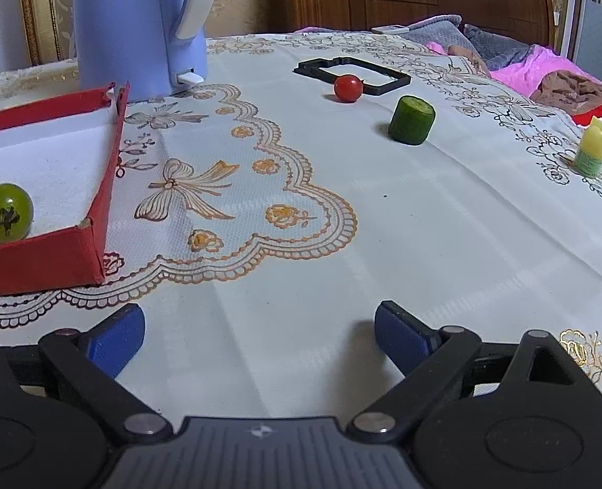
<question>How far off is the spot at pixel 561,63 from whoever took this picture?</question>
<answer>119.0 cm.</answer>
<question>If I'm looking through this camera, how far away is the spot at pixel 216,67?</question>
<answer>43.4 cm.</answer>
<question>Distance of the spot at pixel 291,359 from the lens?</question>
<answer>14.8 cm.</answer>
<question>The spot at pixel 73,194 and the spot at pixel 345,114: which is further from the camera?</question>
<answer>The spot at pixel 345,114.</answer>
